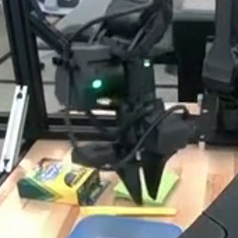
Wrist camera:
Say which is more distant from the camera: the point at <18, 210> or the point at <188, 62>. point at <188, 62>
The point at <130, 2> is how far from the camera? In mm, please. 598
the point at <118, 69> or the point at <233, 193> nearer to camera point at <233, 193>
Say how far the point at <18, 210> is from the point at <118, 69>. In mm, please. 272
